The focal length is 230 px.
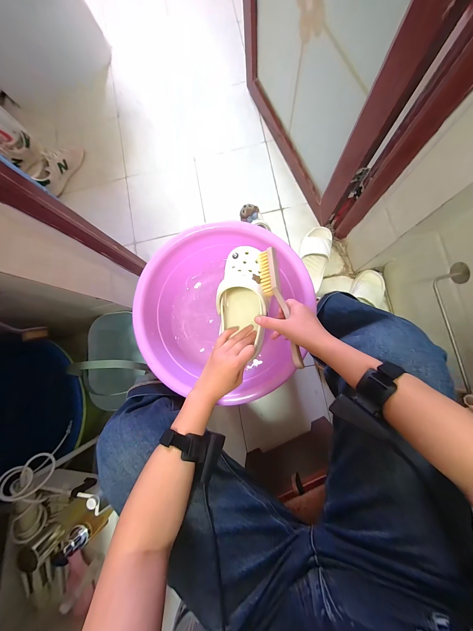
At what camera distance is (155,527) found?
0.923 feet

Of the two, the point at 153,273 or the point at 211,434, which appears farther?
the point at 153,273

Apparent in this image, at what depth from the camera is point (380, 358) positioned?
13.06 inches

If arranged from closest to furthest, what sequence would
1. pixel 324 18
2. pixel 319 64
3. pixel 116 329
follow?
pixel 324 18 < pixel 319 64 < pixel 116 329

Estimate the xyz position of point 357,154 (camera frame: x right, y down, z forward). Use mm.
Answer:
(285, -378, 531)

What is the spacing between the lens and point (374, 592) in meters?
0.291

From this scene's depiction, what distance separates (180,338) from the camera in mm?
641

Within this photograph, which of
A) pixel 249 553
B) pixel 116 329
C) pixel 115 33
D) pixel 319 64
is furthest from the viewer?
pixel 115 33

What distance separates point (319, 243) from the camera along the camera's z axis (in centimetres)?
80.8

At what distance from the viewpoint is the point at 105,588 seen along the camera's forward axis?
0.237 meters

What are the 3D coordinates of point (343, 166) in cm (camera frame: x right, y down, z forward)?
(28.5, -39.7, 60.1)

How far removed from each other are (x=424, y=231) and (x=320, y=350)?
519mm

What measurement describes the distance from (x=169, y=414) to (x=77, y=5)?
1607 mm

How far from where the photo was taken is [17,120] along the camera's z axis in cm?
103.8

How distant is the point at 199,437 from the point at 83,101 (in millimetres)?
1518

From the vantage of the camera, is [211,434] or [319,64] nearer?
[211,434]

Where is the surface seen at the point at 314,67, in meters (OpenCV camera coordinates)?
(0.196, -0.618, 0.563)

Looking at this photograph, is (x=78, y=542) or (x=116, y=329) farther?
(x=116, y=329)

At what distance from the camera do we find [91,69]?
106.4 cm

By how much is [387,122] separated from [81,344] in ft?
3.227

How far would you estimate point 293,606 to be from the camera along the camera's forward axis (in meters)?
0.296

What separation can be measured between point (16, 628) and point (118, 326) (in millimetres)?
660

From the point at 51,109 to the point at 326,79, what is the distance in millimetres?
1268
